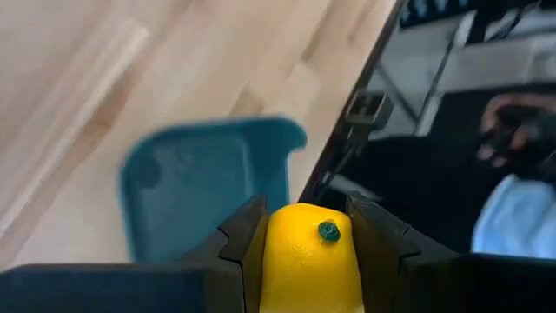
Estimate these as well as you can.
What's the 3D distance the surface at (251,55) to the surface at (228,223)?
242 millimetres
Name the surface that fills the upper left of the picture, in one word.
Table
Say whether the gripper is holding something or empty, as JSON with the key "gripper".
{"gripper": "holding something"}
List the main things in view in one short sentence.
A teal container on a wooden tabletop, a yellow object with a green spot between dark gripper fingers, and a blurry background with a light blue item at the right.
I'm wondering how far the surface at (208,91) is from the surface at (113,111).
82 millimetres
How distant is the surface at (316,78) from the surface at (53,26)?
249 millimetres
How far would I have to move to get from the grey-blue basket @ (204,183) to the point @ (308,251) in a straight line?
202 millimetres
